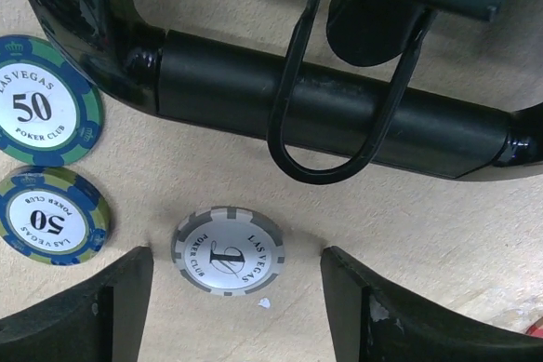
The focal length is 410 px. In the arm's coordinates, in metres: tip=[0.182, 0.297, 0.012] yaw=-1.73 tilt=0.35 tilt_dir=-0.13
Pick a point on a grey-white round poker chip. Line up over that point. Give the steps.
Grey-white round poker chip: at (228, 250)
Spot straight below the gripper: (236, 254)
Gap right in the image: about -0.003 m
Gap up in the image: about 0.004 m
Image right, in the arm's axes = (cos(yaw), sin(yaw)) = (cos(-1.73), sin(-1.73)) = (-0.159, -0.987)
Image up, in the arm's axes = (-sin(yaw), cos(yaw)) = (0.987, -0.159)
Move = gap right * image right + gap up * image up = -0.003 * (-0.159, -0.987) + 0.004 * (0.987, -0.159) = (0.004, 0.002) m
New position = tip + move = (0.182, 0.297) + (0.004, 0.002) = (0.186, 0.299) m
Distance to move = sqrt(0.004^2 + 0.002^2) = 0.004 m
Lined up already (within 0.02 m)? 0.004 < 0.02, so yes
